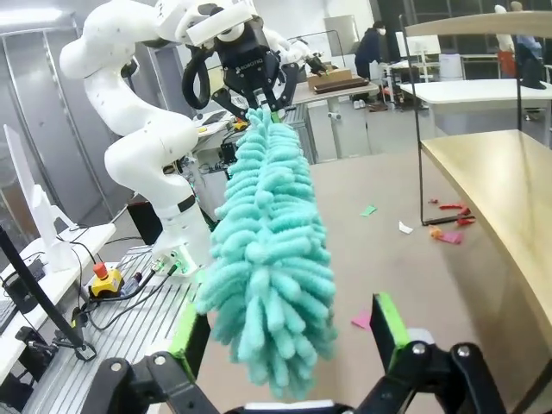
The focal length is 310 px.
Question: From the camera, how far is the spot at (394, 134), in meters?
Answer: 3.575 meters

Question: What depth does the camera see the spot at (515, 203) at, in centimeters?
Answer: 25.6 centimeters

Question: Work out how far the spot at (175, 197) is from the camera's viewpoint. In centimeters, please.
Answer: 73.3 centimeters

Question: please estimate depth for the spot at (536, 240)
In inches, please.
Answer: 8.1 inches

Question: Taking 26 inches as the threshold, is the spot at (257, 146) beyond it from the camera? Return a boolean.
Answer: False

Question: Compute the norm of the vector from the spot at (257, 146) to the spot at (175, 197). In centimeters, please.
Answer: 51.0 centimeters

